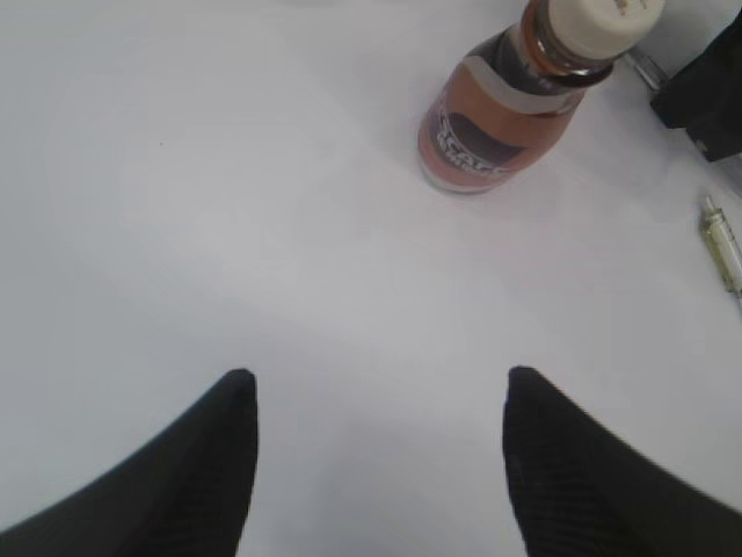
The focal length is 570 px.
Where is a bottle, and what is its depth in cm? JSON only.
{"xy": [510, 105], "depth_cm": 21.9}
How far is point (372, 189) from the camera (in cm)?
31.4
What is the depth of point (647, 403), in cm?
32.4
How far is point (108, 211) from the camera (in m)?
0.293
